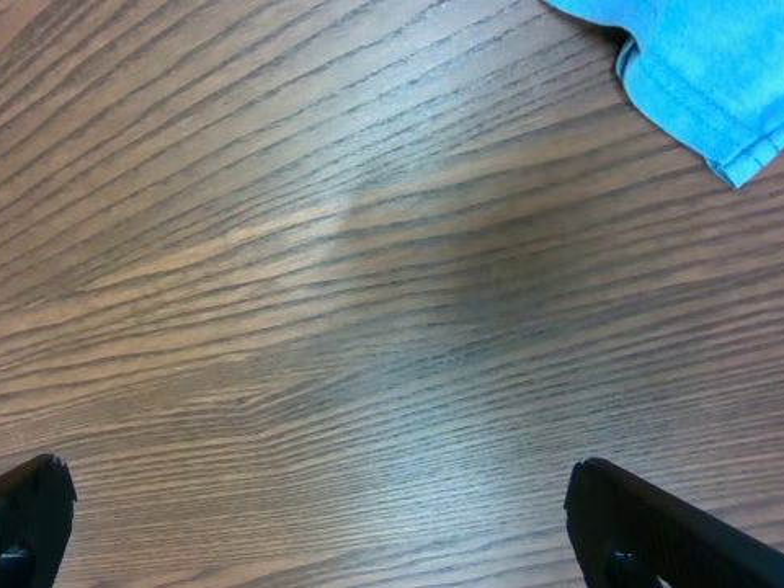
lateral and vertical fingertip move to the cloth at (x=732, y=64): Right by 13 cm; up by 7 cm
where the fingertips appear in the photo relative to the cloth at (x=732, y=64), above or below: Below
